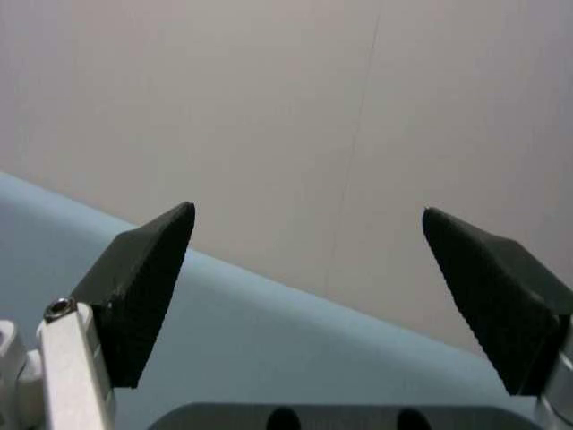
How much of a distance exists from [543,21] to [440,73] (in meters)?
0.25

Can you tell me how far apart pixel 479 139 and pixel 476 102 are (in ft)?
0.23

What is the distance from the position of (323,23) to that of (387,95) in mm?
221

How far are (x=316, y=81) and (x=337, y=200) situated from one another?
245 millimetres

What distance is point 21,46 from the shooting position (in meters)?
0.85

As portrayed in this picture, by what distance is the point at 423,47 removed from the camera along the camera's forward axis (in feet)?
2.46

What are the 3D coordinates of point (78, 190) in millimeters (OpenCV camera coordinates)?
(-585, -55, 826)

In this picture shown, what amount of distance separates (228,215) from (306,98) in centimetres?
31.8

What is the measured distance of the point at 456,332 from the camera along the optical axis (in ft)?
2.41

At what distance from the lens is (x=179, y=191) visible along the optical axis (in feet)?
2.65

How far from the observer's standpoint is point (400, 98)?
76.0cm

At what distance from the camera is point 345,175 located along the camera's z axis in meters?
0.78

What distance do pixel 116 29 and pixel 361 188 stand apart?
2.522 feet

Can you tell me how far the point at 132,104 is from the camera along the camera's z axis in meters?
0.82

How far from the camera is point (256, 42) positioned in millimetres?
795

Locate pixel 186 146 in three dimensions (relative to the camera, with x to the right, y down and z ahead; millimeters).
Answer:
(-270, -145, 812)

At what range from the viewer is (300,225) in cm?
80.1

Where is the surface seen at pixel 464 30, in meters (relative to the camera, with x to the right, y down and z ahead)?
(0.459, -0.353, 0.735)
